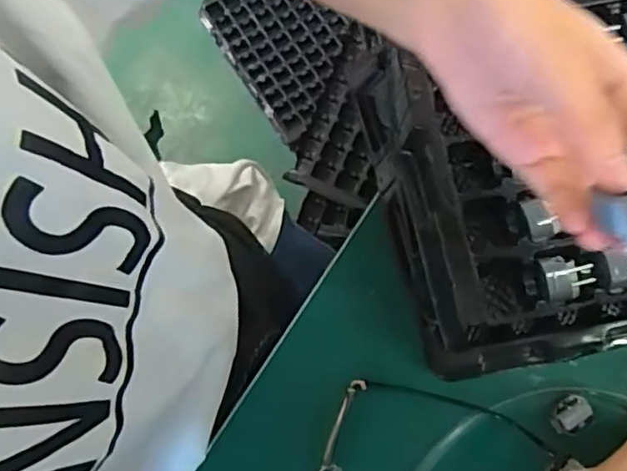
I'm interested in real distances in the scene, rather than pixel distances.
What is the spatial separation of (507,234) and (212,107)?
106.9 cm

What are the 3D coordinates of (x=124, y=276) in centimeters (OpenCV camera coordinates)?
(-8.8, 1.9, 30.7)

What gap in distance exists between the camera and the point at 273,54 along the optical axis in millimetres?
1335

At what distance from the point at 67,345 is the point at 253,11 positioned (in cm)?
122.3

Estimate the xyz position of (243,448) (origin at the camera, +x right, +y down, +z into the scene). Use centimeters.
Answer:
(-4.9, 15.0, 44.5)

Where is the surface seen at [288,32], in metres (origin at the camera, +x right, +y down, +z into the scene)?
(-0.050, -0.434, 1.360)

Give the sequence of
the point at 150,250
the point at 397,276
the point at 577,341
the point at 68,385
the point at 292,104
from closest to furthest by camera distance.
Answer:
the point at 68,385 < the point at 150,250 < the point at 577,341 < the point at 397,276 < the point at 292,104

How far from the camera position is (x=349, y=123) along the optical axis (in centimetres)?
96.4

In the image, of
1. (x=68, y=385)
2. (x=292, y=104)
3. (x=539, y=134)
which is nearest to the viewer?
(x=539, y=134)

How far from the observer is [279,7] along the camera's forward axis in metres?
1.386

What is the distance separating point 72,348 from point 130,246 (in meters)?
0.053

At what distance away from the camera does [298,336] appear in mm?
457

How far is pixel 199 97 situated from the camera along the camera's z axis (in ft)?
4.386

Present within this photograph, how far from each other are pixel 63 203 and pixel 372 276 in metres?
0.234

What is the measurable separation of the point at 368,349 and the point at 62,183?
0.248 metres

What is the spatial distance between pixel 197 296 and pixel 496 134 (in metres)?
0.188

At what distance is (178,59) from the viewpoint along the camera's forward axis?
1370 millimetres

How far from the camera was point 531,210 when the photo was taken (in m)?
0.342

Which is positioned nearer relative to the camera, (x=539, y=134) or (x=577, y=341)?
(x=539, y=134)

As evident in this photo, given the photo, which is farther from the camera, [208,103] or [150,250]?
[208,103]

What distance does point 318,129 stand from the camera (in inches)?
38.73

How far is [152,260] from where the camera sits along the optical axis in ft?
1.056

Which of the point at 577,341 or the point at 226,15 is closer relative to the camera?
the point at 577,341
